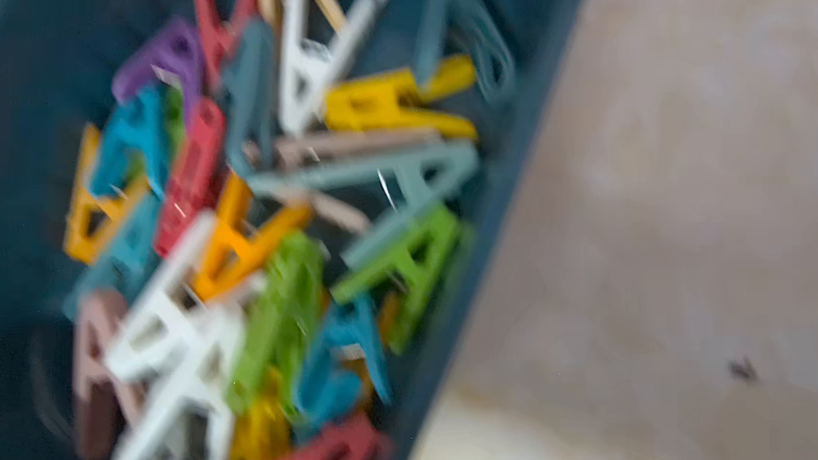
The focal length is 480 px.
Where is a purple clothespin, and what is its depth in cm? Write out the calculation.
Position in the image: (168, 61)
Edge pixels: (130, 56), (203, 69)
Size in pixels = √((203 - 130)² + (69 - 56)²) = 74 px
True size ≈ 3.1 cm
Depth = focal length · true size / size in pixels = 480 · 3.1 / 74 = 20.1 cm
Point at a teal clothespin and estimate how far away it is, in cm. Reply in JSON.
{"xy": [456, 7], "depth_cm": 18.5}
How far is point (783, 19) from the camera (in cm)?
17.5
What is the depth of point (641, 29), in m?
0.182
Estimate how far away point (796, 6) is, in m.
0.175
